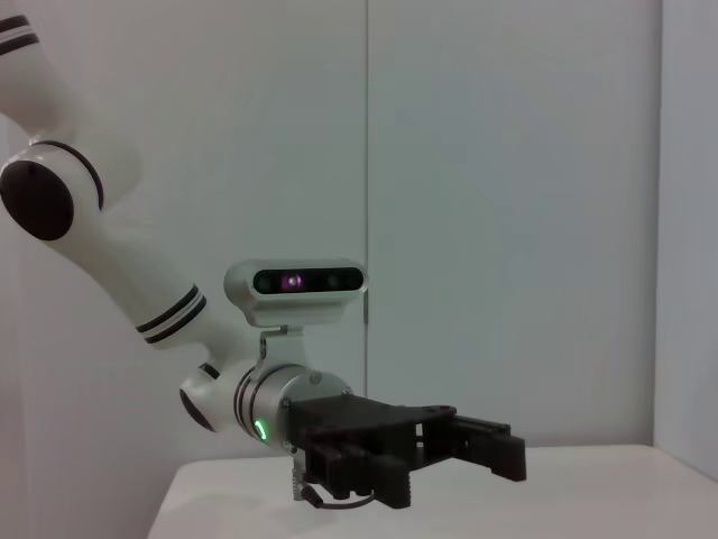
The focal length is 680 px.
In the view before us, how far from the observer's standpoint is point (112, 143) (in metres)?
0.474

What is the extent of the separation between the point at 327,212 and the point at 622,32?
405 millimetres

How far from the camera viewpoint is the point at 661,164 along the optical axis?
0.834m

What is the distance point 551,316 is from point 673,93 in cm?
29.6

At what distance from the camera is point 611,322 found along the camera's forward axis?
0.859 metres

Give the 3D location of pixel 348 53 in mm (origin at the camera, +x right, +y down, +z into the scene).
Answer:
(-20, -239, 749)

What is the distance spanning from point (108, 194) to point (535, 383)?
1.910 ft

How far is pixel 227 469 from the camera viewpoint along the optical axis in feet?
2.516

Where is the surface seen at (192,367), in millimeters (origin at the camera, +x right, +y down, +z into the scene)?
(-199, 110, 778)

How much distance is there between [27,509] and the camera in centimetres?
76.6

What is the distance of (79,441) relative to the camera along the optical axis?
0.769 m

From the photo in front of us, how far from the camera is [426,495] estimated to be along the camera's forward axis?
2.347 feet

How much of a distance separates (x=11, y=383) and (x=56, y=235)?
385 mm

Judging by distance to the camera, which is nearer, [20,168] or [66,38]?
[20,168]

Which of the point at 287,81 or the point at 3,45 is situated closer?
the point at 3,45

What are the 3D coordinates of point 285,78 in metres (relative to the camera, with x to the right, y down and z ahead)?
(-0.088, -0.210, 0.742)

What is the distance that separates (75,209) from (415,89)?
1.436ft

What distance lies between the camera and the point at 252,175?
75.2cm

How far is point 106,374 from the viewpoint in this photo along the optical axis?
76.4 centimetres

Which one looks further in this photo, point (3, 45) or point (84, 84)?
point (84, 84)

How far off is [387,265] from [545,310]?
20.8 cm
